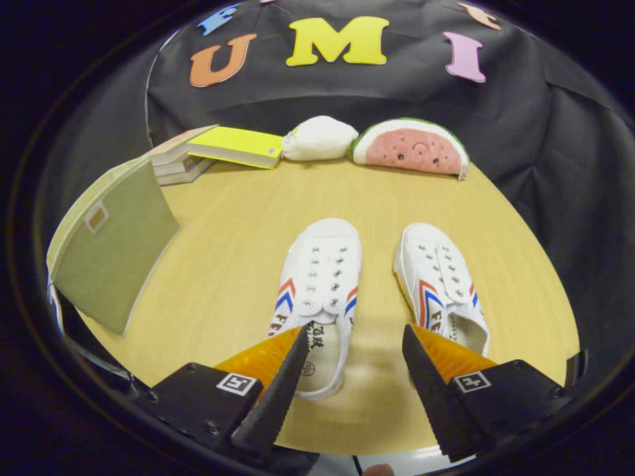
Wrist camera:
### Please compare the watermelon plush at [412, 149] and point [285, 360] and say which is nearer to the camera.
point [285, 360]

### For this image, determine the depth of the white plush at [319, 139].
0.450 m

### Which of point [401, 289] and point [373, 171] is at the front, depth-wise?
point [401, 289]

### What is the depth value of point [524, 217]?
0.586 m

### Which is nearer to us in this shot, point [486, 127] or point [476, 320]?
point [476, 320]

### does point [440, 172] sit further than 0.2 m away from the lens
yes

